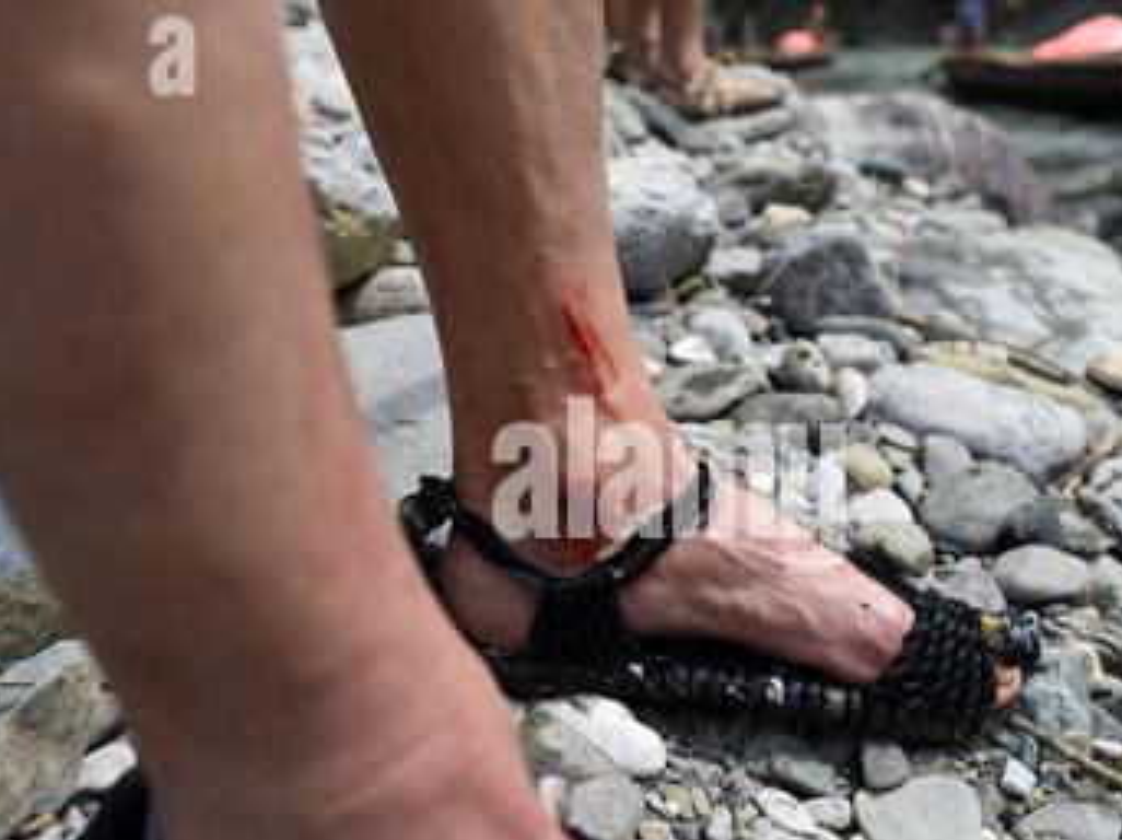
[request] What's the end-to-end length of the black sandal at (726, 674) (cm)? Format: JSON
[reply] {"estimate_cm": 24.0}
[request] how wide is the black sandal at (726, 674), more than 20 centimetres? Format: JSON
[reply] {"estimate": false}
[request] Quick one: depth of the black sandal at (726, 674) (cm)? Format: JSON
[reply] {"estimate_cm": 83.3}
